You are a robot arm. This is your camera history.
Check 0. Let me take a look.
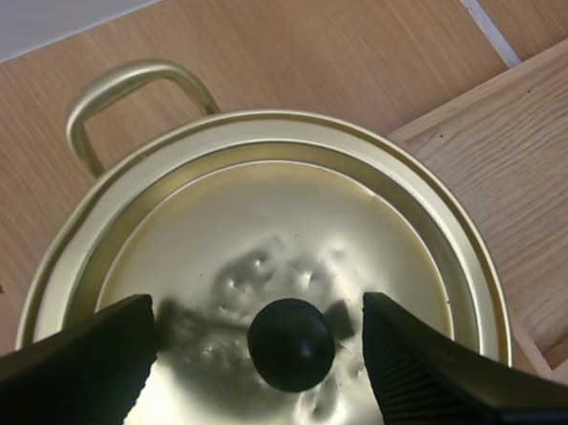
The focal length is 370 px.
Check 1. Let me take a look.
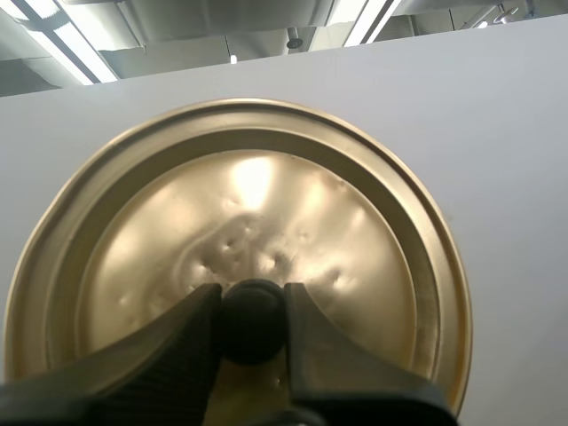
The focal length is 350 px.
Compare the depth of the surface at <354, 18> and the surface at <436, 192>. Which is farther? surface at <354, 18>
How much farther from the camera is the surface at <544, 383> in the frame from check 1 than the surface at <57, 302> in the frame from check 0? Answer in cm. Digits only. 32.4
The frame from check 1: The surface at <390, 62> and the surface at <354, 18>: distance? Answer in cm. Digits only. 112.3
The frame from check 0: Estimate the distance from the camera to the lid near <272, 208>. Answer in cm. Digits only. 14.1
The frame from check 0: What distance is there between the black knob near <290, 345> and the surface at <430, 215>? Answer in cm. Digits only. 8.1
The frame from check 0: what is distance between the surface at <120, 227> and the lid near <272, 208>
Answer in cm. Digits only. 5.5
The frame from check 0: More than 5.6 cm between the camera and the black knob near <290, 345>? yes
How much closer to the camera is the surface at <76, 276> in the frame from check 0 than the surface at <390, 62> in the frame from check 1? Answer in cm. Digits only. 33.6
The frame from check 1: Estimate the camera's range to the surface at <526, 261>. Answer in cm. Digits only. 44.3
